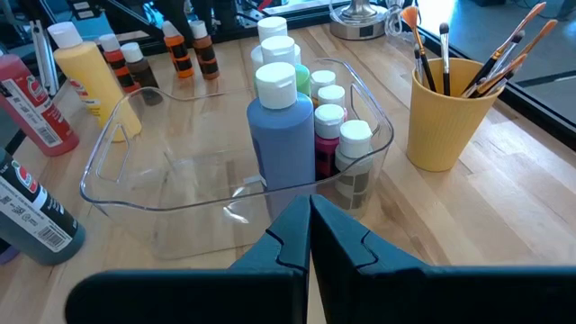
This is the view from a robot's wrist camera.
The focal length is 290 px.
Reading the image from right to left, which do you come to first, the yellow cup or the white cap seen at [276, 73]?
The yellow cup.
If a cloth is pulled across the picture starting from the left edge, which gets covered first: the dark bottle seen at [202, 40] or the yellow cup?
The dark bottle.
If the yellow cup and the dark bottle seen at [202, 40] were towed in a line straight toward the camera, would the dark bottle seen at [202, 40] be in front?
No.
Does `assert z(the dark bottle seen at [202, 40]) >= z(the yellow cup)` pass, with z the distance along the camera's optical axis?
Yes.
